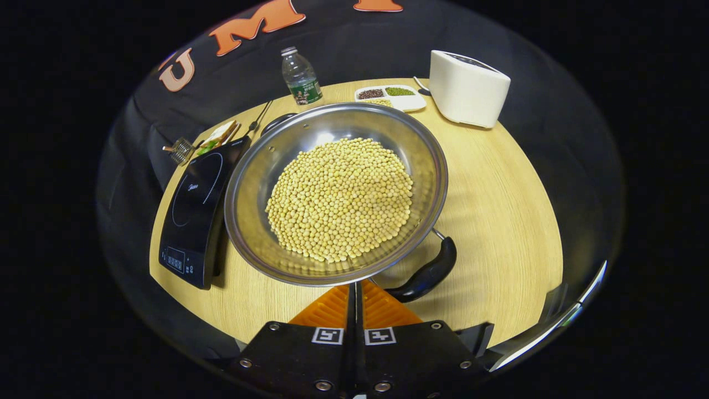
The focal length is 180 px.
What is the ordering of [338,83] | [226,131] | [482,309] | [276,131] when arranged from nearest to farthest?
[482,309], [276,131], [226,131], [338,83]

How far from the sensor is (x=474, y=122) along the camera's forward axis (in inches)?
9.40

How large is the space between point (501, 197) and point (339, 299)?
24.4 centimetres

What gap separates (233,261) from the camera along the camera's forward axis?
20.6 centimetres

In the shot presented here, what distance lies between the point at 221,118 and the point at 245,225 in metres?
0.811

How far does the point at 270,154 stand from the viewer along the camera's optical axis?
0.690 ft

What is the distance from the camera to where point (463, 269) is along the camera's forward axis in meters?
0.156

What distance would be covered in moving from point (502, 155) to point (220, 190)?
0.469 m

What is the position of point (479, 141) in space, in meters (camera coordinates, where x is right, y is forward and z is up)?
(0.221, 0.242, 0.128)

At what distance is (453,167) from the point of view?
0.735 ft

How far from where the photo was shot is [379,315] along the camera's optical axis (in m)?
0.084

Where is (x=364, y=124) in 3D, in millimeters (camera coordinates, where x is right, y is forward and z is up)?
(11, 209, 116)

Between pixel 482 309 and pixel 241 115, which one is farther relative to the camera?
pixel 241 115

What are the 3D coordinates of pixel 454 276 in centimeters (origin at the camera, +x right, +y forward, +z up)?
(10.6, 15.5, -8.8)

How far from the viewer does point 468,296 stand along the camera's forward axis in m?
0.139

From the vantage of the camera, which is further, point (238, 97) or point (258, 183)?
point (238, 97)

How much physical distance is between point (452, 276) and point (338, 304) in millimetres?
129

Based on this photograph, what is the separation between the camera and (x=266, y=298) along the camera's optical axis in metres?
0.176

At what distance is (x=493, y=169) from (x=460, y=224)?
0.130m

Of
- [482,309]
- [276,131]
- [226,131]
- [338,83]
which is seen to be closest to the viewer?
[482,309]

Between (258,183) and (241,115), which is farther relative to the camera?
(241,115)

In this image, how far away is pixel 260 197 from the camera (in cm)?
20.0

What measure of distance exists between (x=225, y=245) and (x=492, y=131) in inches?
21.41
